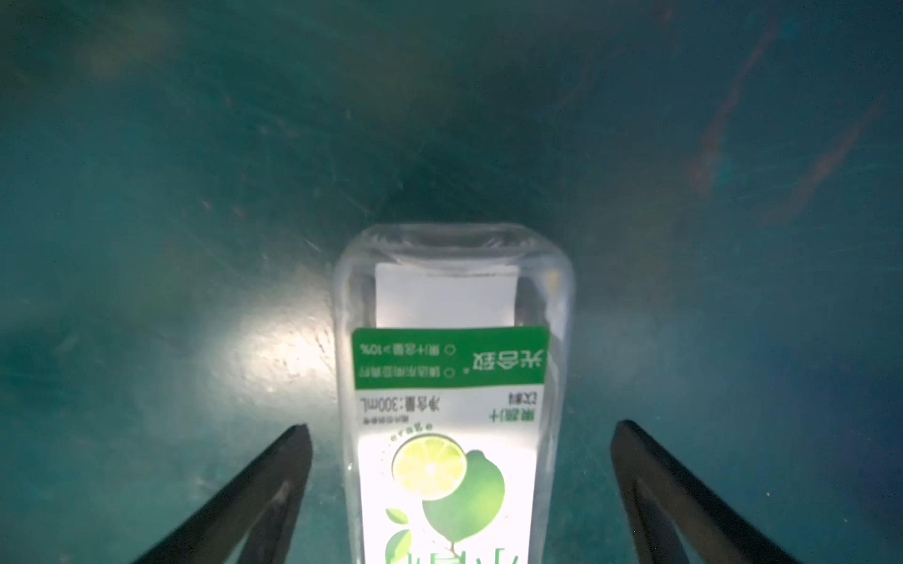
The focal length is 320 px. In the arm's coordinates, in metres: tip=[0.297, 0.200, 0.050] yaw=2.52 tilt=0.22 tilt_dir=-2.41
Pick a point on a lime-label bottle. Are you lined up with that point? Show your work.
Lime-label bottle: at (452, 390)
Spot straight below the gripper: (450, 440)
Offset right in the picture ≈ -0.001 m
Offset up in the picture ≈ 0.018 m
Picture right, in the arm's axes = (cos(yaw), sin(yaw)) = (cos(2.52), sin(2.52)) = (-0.813, 0.582)
Picture up, in the arm's axes = (-sin(yaw), cos(yaw)) = (-0.582, -0.813)
Move = offset right · picture right + offset up · picture up = -0.001 · (-0.813, 0.582) + 0.018 · (-0.582, -0.813) = (-0.010, -0.015) m
Target = tip + move = (0.297, 0.200) + (-0.010, -0.015) = (0.287, 0.185) m
Length of the move = √((-0.010)² + (-0.015)²) = 0.018 m
Lined up (within 0.02 m)? 0.018 < 0.02, so yes
